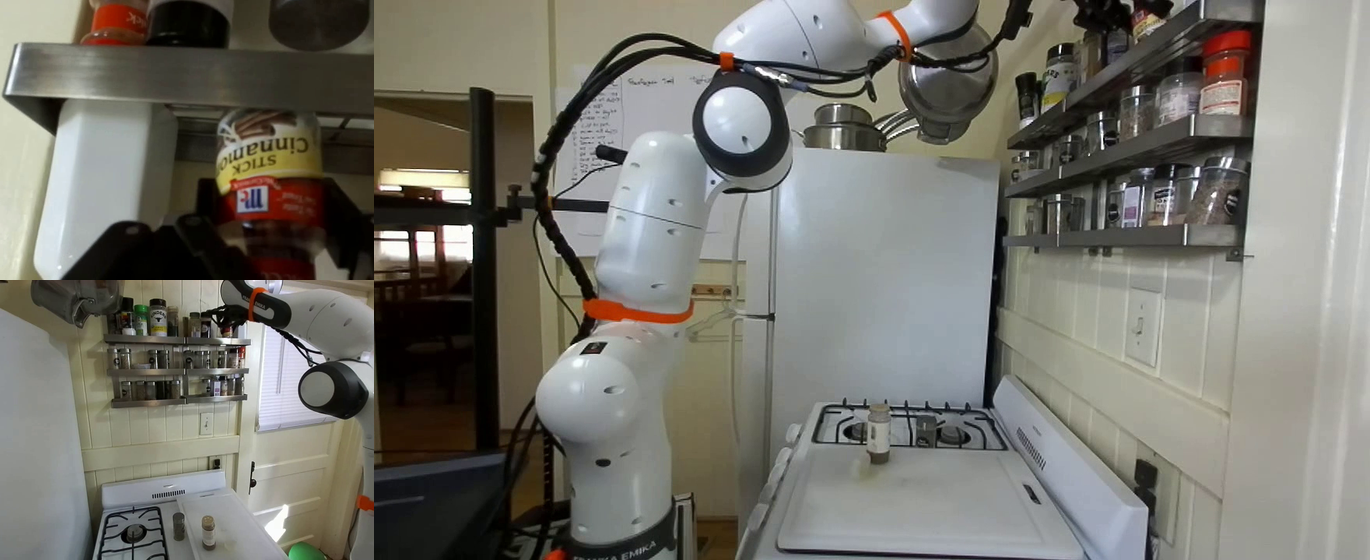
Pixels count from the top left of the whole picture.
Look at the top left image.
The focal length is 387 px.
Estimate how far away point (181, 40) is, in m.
0.180
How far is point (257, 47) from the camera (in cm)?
25.2
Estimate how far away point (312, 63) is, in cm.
15.0
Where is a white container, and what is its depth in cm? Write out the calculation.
Position in the image: (100, 176)
Opposite edges: (47, 186), (168, 209)
Span in pixels = √((168 - 47)² + (209 - 186)²) = 123 px
Actual span ≈ 5.7 cm
Depth = focal length · actual span / span in pixels = 387 · 5.7 / 123 = 17.9 cm
